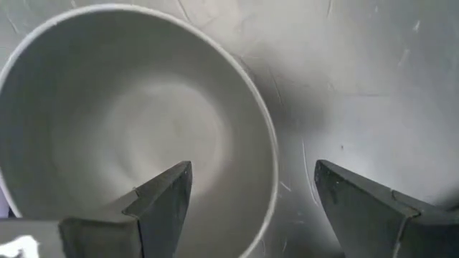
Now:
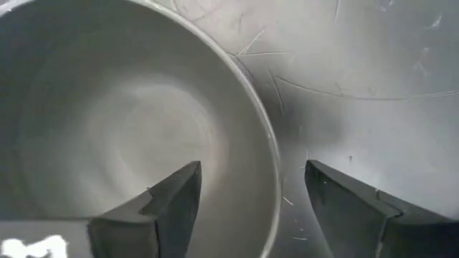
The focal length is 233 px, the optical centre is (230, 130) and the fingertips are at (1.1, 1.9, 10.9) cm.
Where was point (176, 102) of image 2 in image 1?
[186, 99]
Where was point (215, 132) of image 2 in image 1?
[221, 126]
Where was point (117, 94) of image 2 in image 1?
[134, 93]
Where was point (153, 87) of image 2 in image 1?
[165, 86]
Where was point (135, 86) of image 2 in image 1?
[149, 85]
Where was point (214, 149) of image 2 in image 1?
[219, 141]
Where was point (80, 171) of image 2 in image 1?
[103, 162]
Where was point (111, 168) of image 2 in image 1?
[128, 159]
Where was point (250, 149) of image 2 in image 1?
[252, 140]
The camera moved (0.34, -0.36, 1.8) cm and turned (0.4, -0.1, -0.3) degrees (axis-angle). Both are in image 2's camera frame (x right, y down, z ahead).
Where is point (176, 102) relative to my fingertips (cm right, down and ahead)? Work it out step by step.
Same point in image 1: (186, 99)
Lens distortion: small
With the camera's turn undone = (186, 99) rotated by (-0.4, 0.1, 0.3) degrees = (187, 100)
Parallax in x = 187 - 176 = 11 px
Pixels from centre = 187 - 230 = -43 px
Depth = (focal length * move right - pixels from centre * move ahead) / parallax = (233 * 0.34 - (-43) * 1.8) / 11 = (79.22 - (-77.4)) / 11 = 156.62 / 11 = 14.2 cm
Right of the camera = (x - centre x) * depth / focal length = (176 - 230) * 14.2 / 233 = -3.3 cm
Down from the camera = (y - centre y) * depth / focal length = (102 - 130) * 14.2 / 233 = -1.7 cm
Offset = (right, down, depth) - fingertips = (-3.3, -1.7, 14.2) - (1.1, 1.9, 10.9) = (-4.4, -3.6, 3.3) cm
Between the fingers? no
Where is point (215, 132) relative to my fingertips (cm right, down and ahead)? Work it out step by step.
Same point in image 1: (221, 126)
Lens distortion: small
With the camera's turn undone = (221, 126) rotated by (-0.4, 0.1, 0.3) degrees = (221, 128)
Parallax in x = 221 - 215 = 6 px, too small to triangulate
Depth: about 15.3 cm
Right of the camera = (x - centre x) * depth / focal length = (215 - 230) * 15.3 / 233 = -1.0 cm
Down from the camera = (y - centre y) * depth / focal length = (132 - 130) * 15.3 / 233 = 0.1 cm
Offset = (right, down, depth) - fingertips = (-1.0, 0.1, 15.3) - (1.1, 1.9, 10.9) = (-2.1, -1.8, 4.4) cm
Between the fingers? no
